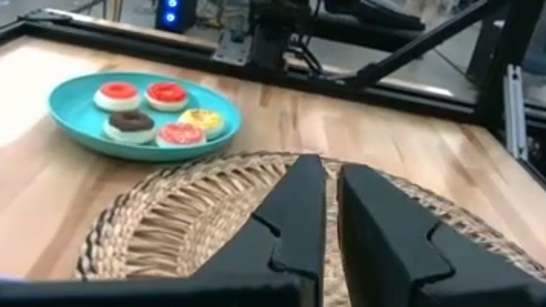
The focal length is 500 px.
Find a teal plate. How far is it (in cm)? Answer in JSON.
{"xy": [88, 134], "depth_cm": 37.3}
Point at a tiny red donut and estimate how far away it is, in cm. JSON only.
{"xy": [158, 92], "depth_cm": 47.3}
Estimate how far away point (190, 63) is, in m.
0.630
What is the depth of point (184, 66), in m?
0.628
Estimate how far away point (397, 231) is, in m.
0.071
